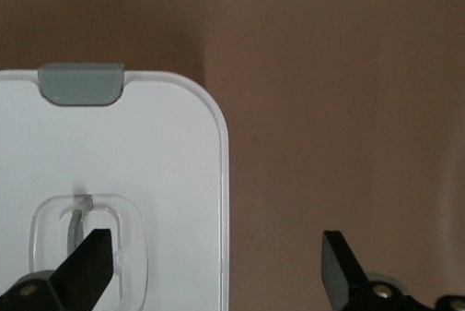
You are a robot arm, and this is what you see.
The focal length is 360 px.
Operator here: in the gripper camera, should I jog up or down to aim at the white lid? up
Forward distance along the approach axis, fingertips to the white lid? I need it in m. 0.134 metres
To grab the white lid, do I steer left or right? left
